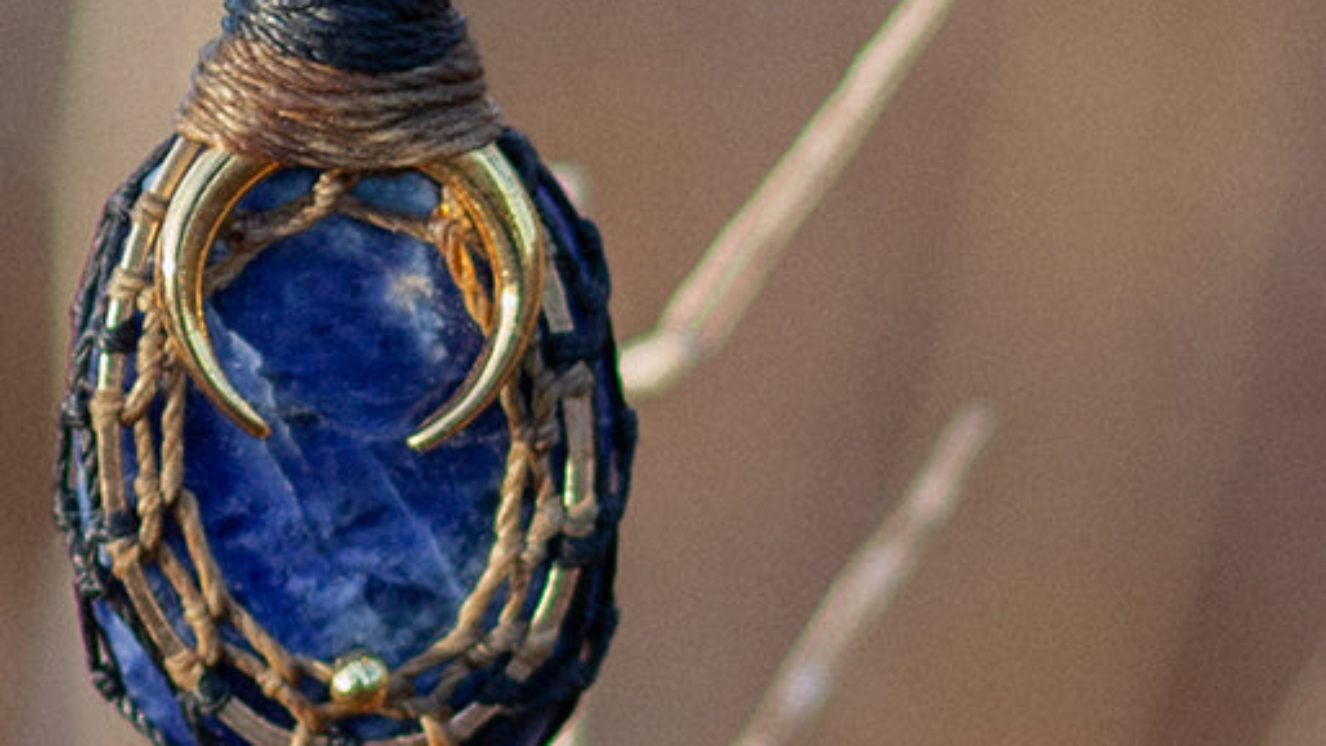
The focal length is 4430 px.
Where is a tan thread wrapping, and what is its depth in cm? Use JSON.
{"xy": [336, 112], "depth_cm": 23.2}
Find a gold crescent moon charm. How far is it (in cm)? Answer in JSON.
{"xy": [457, 189], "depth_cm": 23.7}
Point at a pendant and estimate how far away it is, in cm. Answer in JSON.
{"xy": [349, 411], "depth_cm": 23.8}
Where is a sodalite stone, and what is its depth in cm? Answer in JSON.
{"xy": [354, 514], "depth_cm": 23.7}
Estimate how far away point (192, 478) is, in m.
0.238
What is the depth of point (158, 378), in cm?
23.7
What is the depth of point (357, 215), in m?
0.239
